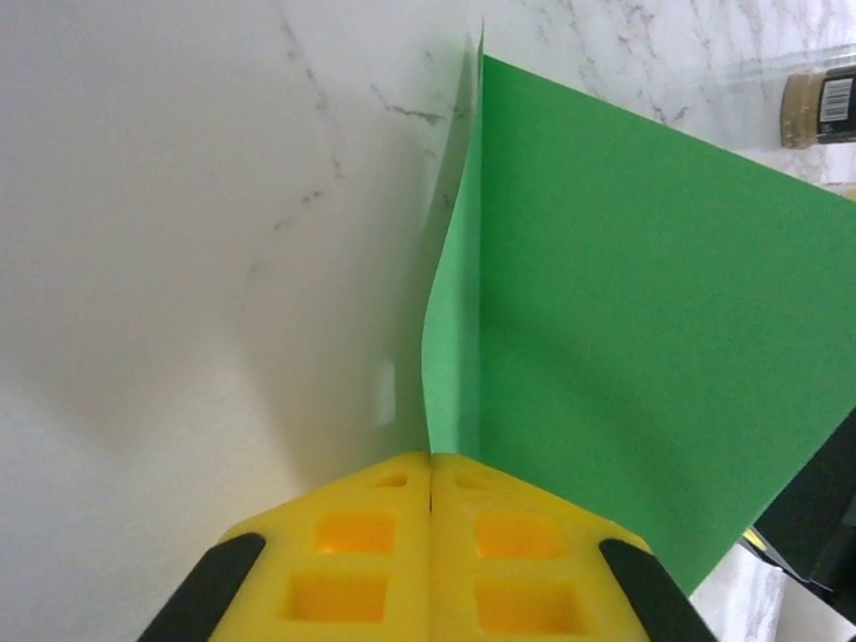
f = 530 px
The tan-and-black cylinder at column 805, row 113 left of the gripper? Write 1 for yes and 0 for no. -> 0
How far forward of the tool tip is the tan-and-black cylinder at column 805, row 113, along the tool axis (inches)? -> Along the tool axis, the tan-and-black cylinder at column 805, row 113 sits beyond the tool tip by 8.2 in.
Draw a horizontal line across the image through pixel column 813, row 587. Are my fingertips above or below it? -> The fingertips appear above pixel column 813, row 587 in the image.
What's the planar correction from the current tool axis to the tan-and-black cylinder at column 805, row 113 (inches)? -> The alignment correction needed for the tan-and-black cylinder at column 805, row 113 in gripper coordinates is 7.2 in right and 1.4 in up.
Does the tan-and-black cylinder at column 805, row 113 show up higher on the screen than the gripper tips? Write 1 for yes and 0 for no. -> 1.
